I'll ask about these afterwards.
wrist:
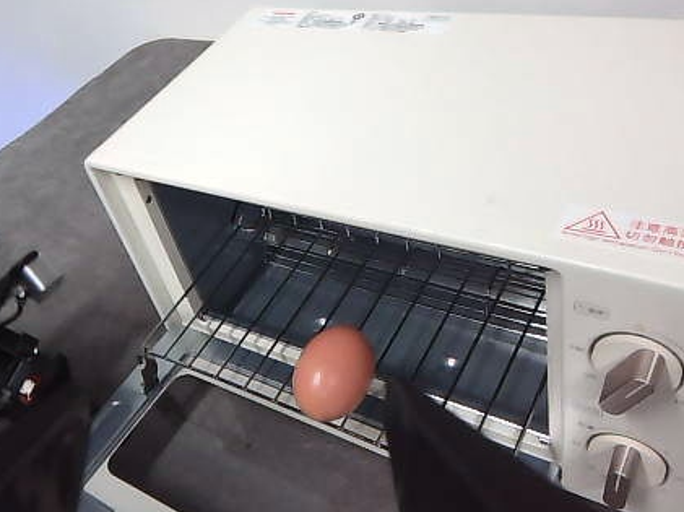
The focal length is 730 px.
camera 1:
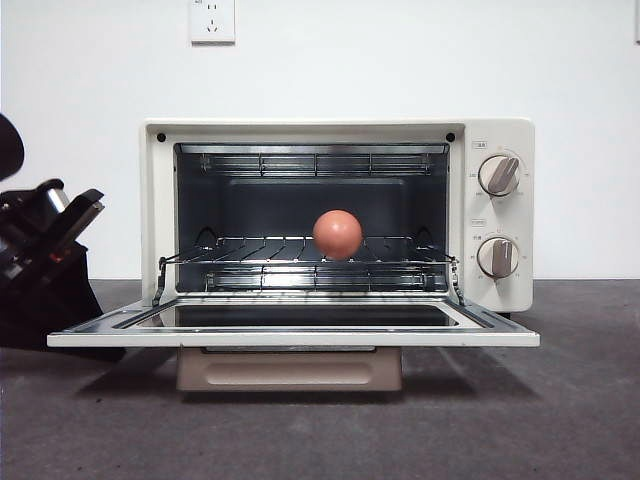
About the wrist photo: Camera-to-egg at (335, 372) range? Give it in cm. 44.0cm.
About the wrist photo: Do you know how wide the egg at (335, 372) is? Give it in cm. 4.5cm.
